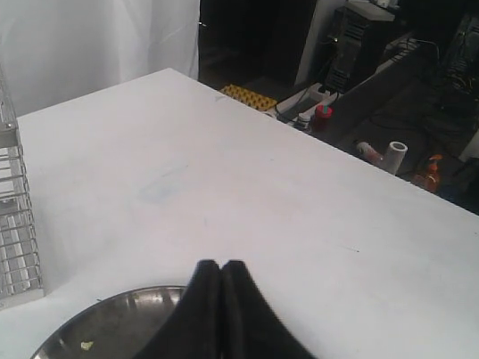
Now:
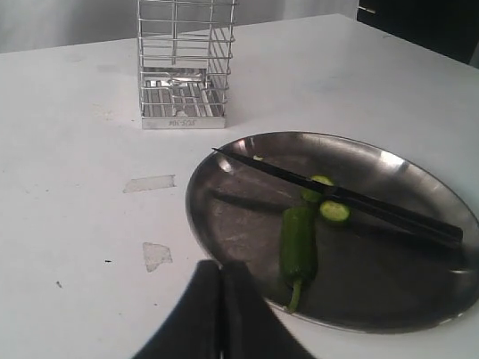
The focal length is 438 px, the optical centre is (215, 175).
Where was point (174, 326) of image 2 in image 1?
on the gripper
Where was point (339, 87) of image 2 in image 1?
[174, 189]
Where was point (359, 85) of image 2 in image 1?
[194, 181]
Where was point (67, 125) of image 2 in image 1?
out of view
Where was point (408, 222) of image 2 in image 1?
out of view
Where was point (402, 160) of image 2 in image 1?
hidden
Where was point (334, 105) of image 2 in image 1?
[170, 222]
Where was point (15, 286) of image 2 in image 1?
out of view
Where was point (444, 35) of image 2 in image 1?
[276, 36]
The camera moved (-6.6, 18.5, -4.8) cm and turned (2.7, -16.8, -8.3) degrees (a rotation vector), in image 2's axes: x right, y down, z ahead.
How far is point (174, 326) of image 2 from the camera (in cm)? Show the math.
Same point in image 1: it moves with the camera, so can't triangulate
Depth by eye ~ 8.3 cm
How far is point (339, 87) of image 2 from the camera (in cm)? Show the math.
Same point in image 1: (174, 189)
Lens distortion: small
Corrected for the turn = (174, 189) rotated by (-2.7, 16.8, 8.3) degrees = (300, 213)
Disparity in y = 213 - 87 = 126 px
Pixels from centre = 213 - 175 = 38 px
Depth = (focal length * move down - pixels from centre * move ahead) / disparity = (438 * 18.5 - 38 * (-4.8)) / 126 = (8103 - (-182.4)) / 126 = 8285.4 / 126 = 65.8 cm
